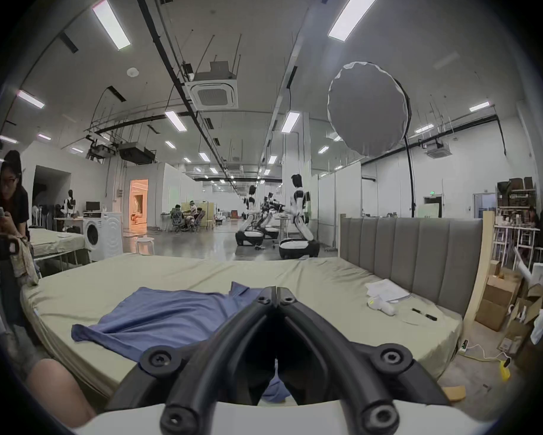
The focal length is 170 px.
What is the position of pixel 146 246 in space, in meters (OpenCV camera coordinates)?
(-1.797, 0.408, 1.980)

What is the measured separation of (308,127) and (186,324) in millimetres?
7753

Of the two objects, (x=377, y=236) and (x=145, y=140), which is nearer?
(x=377, y=236)

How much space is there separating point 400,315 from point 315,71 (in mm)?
6125

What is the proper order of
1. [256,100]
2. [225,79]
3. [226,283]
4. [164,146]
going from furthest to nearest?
[164,146] → [256,100] → [225,79] → [226,283]

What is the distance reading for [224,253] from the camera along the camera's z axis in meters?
3.536

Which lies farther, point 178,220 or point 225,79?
point 178,220

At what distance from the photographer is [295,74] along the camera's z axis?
4173 millimetres

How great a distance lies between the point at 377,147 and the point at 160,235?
6.709 metres

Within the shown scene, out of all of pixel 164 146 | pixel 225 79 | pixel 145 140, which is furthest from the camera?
pixel 164 146

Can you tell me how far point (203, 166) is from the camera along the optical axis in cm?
863.6

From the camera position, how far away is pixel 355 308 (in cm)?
53.9

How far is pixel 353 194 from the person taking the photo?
2907 millimetres

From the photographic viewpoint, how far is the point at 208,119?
6.765 metres

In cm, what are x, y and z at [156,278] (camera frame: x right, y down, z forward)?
(-63.2, 33.4, 75.0)

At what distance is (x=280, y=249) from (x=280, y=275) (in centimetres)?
201.4

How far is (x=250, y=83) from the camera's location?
4647mm

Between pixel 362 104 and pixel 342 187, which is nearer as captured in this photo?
pixel 362 104

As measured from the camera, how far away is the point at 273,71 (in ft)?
13.327

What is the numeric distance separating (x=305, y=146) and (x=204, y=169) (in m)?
5.444

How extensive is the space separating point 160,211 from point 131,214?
5.893 feet

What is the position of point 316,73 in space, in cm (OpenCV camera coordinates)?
(142.1, -458.7, 397.0)

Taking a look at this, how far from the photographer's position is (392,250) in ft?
2.381
